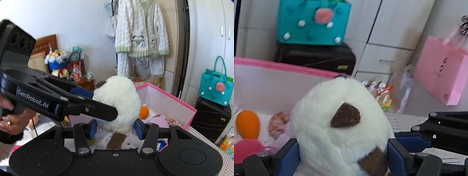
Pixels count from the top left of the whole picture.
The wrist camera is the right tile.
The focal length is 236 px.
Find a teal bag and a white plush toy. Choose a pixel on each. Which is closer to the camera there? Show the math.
Teal bag: at (313, 22), depth ≈ 92.9 cm
White plush toy: at (339, 135), depth ≈ 13.4 cm
Compare the depths: 13.4 < 92.9
Closer: white plush toy
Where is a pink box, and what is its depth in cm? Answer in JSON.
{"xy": [251, 64], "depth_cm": 34.3}
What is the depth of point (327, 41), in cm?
100.8
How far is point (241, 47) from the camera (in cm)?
107.3
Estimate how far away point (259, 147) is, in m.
0.28
